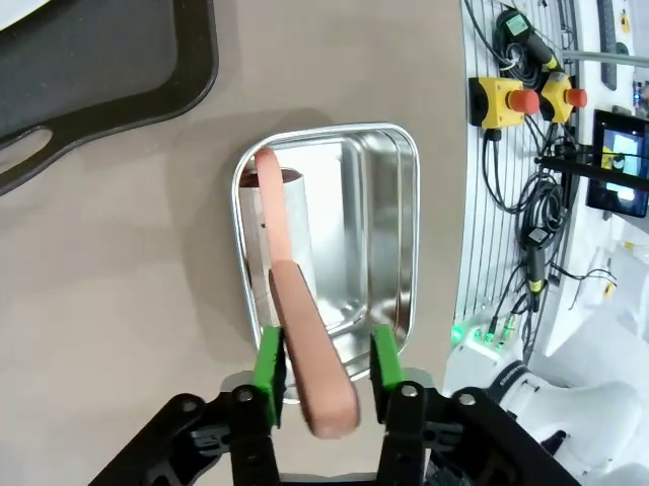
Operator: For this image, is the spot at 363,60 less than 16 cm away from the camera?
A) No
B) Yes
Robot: A)
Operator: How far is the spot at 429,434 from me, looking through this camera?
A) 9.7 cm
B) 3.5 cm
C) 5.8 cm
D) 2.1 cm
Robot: A)
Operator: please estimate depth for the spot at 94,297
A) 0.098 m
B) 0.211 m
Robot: B)
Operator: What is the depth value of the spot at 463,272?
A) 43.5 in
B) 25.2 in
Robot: B)
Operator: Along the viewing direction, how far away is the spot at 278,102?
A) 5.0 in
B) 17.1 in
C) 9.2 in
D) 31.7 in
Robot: C)
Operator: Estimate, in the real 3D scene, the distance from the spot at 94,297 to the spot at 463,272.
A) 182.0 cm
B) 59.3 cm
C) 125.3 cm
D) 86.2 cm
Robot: B)
